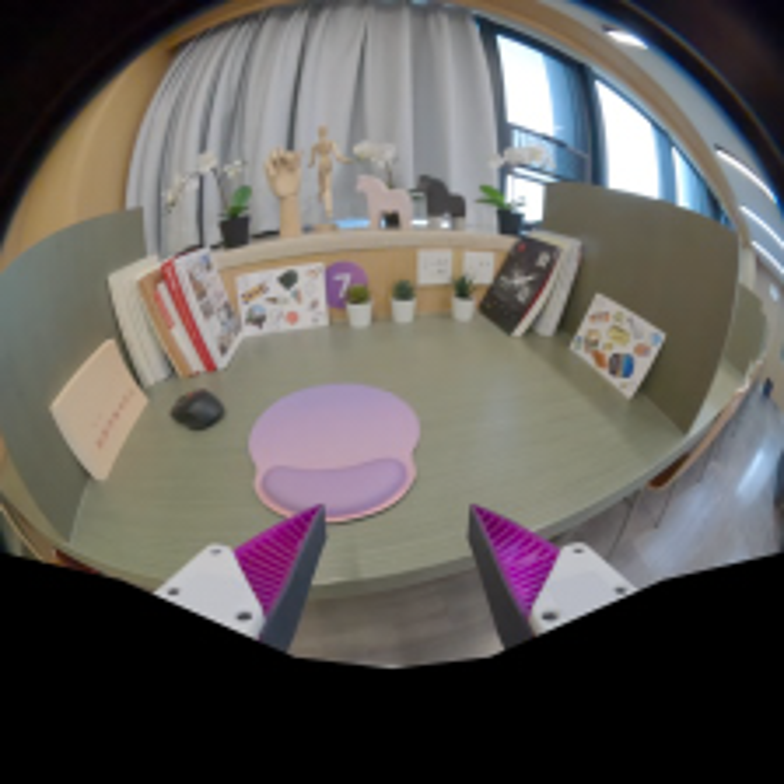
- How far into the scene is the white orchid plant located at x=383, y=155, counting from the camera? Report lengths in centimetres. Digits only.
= 64.7
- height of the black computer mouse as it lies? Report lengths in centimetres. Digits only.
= 3.6
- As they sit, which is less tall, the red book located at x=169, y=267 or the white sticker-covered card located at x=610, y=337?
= white sticker-covered card
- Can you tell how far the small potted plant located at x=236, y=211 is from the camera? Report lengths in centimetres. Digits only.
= 57.9
